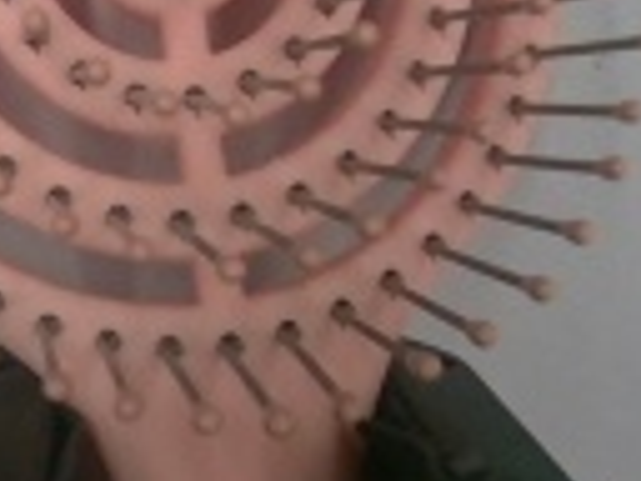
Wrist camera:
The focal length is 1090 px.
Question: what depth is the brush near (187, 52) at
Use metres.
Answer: Looks like 0.081m.

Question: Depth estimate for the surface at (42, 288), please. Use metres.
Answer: Estimated at 0.078m.

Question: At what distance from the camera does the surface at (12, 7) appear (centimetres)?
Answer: Somewhere near 7.8cm.

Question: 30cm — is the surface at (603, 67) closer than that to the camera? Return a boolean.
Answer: true

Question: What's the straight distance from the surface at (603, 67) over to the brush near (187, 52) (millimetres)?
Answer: I'd say 53mm.

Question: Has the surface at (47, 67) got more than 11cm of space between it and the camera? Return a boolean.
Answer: false

